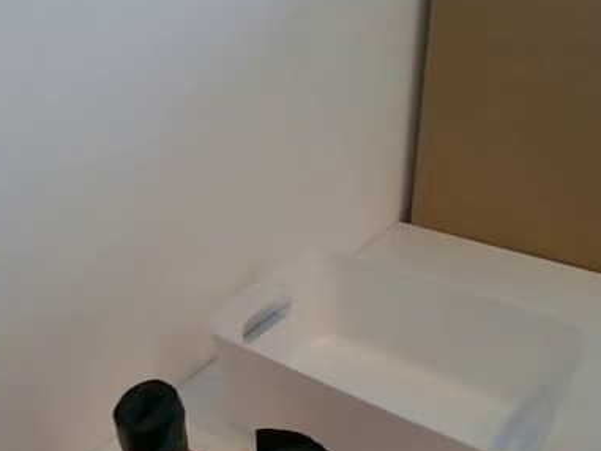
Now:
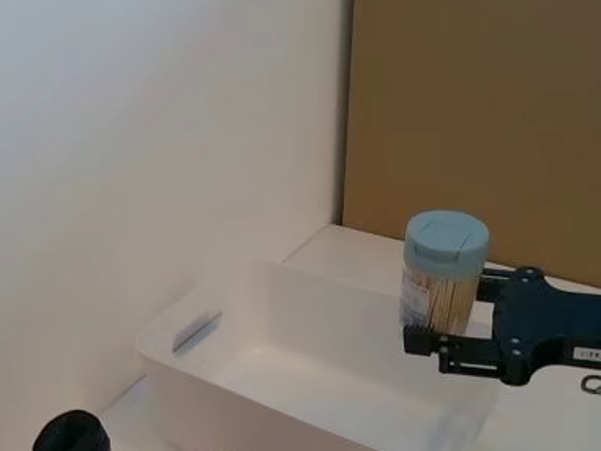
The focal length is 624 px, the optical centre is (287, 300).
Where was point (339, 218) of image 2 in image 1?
[408, 216]
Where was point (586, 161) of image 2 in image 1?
out of view
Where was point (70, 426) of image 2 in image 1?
[148, 395]
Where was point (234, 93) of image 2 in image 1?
[311, 84]
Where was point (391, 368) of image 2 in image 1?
[462, 362]
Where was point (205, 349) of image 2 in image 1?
[275, 335]
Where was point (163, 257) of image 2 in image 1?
[236, 244]
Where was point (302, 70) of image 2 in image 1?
[378, 63]
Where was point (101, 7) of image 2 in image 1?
out of view
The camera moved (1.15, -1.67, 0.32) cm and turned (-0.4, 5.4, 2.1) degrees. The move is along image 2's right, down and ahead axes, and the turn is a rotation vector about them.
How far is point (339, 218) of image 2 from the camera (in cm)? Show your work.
Same point in image 1: (408, 216)
Lens distortion: small
With the camera's turn undone = (408, 216) rotated by (0.4, -5.4, -2.1) degrees = (345, 209)
Shift in y = 209 - 218 = -9 px, too small to triangulate
Depth ≈ 101.7 cm
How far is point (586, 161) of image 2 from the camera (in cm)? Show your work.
Same point in image 1: out of view, so can't triangulate
Depth ≈ 77.5 cm
